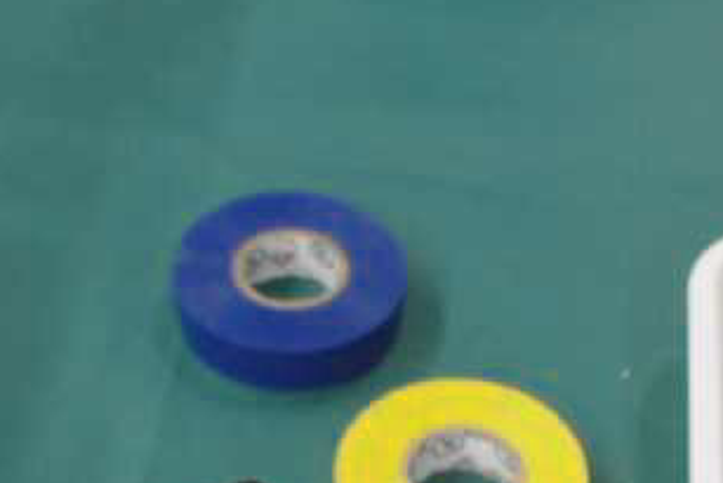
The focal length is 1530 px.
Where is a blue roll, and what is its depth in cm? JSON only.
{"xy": [288, 283], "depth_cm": 51.1}
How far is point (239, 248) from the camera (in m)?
0.497
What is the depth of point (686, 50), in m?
0.636
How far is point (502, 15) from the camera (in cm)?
63.5
